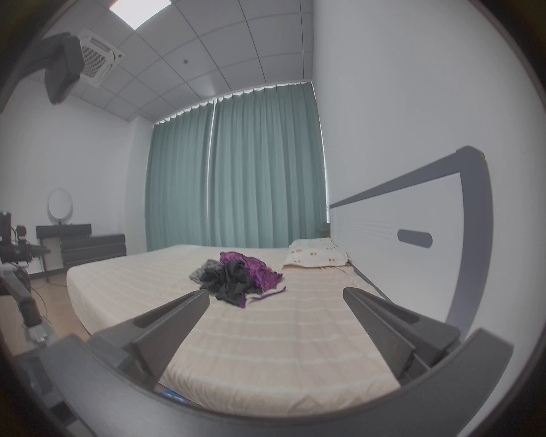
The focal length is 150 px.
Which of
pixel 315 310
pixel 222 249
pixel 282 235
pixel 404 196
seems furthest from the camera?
pixel 282 235

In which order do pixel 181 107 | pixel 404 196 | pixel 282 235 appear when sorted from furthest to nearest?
pixel 181 107 > pixel 282 235 > pixel 404 196

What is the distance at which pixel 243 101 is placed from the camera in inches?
79.21

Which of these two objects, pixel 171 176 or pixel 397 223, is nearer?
pixel 397 223

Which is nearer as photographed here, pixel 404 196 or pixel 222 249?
pixel 404 196

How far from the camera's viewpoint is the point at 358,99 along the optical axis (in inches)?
21.60

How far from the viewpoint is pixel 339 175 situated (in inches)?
44.85

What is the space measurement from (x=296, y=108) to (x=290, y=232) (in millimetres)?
1820

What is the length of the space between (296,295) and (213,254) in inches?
40.37

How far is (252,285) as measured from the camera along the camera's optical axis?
0.668m

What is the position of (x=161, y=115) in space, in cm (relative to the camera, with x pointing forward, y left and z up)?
(219.6, 231.5, 215.4)

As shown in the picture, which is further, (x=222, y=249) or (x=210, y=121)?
(x=210, y=121)

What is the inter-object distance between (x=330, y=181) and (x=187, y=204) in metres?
2.130

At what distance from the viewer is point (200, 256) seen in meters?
1.269

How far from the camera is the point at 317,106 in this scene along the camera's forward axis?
1788mm

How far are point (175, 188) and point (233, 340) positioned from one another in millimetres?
2621

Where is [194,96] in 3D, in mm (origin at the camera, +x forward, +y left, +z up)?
(1940, 1382, 2173)

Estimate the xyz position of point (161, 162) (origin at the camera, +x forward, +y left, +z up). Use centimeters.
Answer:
(231.1, 212.8, 109.0)

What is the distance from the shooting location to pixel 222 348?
300 mm

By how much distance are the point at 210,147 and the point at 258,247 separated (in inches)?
68.28

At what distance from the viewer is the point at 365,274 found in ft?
2.093

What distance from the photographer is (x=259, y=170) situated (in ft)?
6.477

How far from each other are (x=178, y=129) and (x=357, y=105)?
9.856ft
